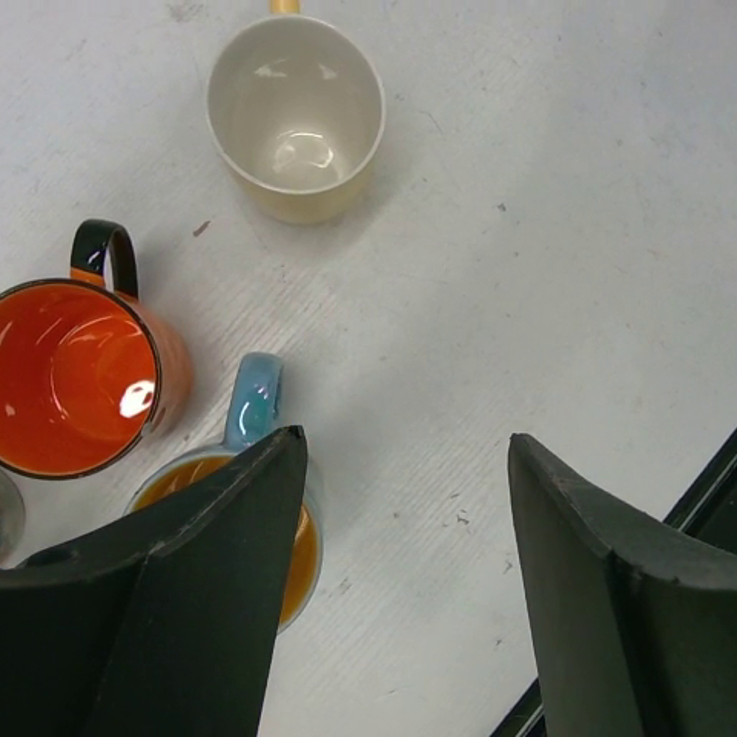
If the tall cream mug seen at [295, 92] tows the orange mug seen at [66, 372] behind it, which way is the pair heading in the image, left or right? Format: JSON -> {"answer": "right"}
Suppose the frame gets spun around a half turn. Would the orange mug seen at [66, 372] then be to the left or right of the tall cream mug seen at [295, 92]? Format: JSON -> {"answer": "right"}
